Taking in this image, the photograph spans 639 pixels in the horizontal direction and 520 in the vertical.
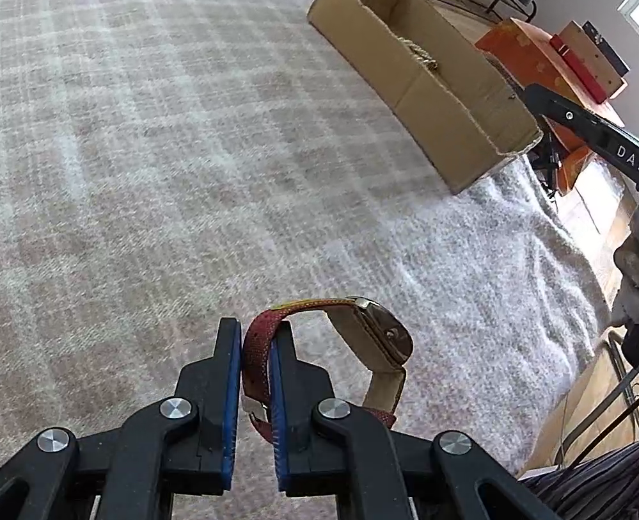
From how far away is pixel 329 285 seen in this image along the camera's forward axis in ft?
0.80

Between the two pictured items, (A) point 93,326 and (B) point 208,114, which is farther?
(B) point 208,114

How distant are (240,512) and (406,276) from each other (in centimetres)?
18.7

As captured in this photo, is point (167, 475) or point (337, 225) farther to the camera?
point (337, 225)

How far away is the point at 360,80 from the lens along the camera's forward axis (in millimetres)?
364

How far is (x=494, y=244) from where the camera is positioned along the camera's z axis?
35.2 cm

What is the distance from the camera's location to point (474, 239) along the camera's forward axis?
33.8cm

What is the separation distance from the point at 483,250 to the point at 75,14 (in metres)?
0.42

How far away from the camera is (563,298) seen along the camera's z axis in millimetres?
387

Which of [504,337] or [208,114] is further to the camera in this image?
[504,337]

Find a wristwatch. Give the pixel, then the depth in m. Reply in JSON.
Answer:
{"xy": [382, 337], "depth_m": 0.143}

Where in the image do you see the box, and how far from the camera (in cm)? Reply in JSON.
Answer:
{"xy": [442, 109], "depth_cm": 32.0}

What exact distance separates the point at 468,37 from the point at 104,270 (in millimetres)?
2224

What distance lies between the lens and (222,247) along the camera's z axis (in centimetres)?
21.8

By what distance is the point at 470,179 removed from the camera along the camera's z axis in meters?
0.34

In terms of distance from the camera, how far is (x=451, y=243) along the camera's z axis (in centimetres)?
31.8

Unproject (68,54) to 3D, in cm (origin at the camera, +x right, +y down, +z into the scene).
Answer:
(-18.2, -15.3, 21.9)

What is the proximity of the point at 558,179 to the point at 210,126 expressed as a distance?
1598mm

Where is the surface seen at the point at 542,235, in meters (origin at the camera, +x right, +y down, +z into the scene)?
(0.263, -0.023, 0.410)
